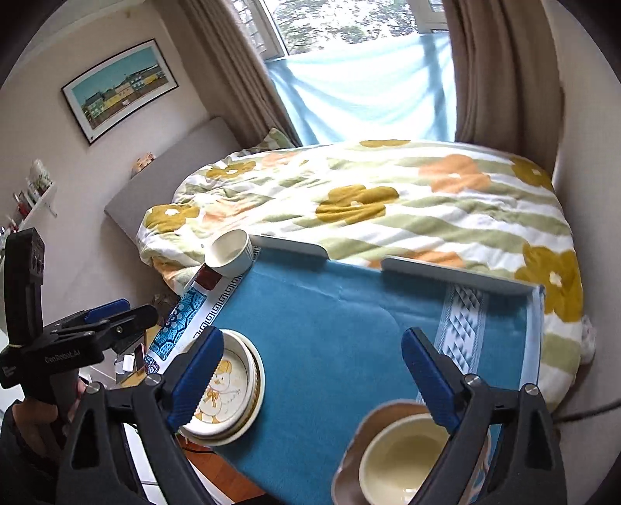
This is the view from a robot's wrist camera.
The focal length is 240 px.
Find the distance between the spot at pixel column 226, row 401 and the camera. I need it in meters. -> 0.289 m
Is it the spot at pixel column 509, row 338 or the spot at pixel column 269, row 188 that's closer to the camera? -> the spot at pixel column 509, row 338
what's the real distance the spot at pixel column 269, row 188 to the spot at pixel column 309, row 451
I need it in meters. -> 1.022 m
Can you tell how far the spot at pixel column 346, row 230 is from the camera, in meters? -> 0.703 m
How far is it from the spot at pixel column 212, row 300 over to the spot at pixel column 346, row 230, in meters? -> 0.428 m
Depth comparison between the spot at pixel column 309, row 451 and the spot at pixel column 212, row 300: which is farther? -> the spot at pixel column 212, row 300
